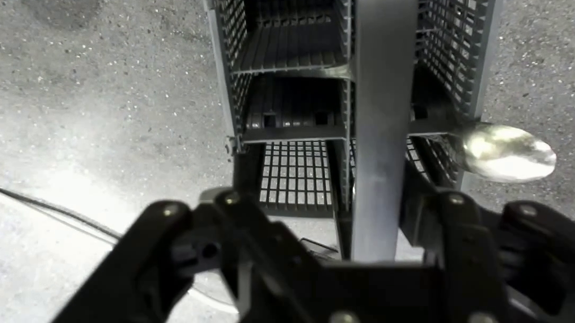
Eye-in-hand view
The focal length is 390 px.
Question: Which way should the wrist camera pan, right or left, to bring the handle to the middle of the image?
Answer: right

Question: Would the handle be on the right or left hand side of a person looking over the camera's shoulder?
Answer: right

